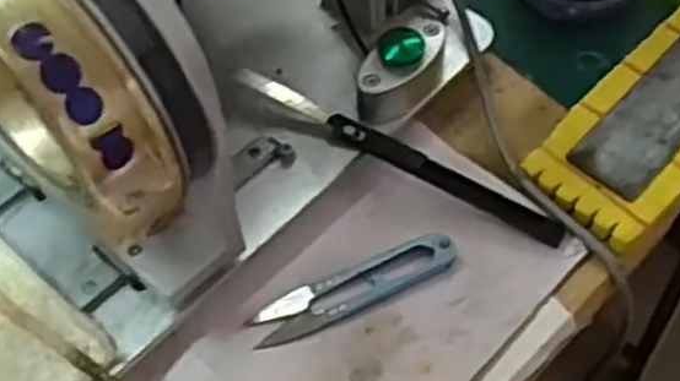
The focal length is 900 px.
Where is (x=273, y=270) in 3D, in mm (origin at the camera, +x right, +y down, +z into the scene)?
(-31, 38, 431)

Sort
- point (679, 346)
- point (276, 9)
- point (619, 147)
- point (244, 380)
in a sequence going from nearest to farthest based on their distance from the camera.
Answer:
1. point (244, 380)
2. point (619, 147)
3. point (276, 9)
4. point (679, 346)

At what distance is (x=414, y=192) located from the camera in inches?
17.61

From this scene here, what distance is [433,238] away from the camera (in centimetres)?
43.0

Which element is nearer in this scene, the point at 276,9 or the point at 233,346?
the point at 233,346

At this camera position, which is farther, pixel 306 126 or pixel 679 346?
pixel 679 346

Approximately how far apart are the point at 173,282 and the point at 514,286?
0.156 m

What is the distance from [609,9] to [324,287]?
0.241m

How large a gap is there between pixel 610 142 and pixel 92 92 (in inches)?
10.65

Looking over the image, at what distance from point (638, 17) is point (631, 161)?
0.113 m

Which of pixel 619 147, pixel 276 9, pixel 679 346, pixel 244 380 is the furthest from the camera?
pixel 679 346

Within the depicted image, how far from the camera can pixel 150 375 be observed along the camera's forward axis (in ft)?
1.310

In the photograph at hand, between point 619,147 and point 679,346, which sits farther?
point 679,346

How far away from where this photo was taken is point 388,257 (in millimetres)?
426

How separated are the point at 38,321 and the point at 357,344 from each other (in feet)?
0.459

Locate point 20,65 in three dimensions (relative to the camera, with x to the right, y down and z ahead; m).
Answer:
(-0.092, -0.036, 0.267)

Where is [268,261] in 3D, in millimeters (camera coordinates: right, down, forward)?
(-34, 34, 432)

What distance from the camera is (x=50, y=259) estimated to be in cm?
41.7

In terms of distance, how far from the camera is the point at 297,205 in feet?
1.429

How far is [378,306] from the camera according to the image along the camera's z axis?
41.8 centimetres

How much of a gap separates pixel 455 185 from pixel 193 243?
0.431 feet

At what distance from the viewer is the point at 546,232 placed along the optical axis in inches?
16.94

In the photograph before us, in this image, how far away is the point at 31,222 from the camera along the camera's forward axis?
1.425 feet
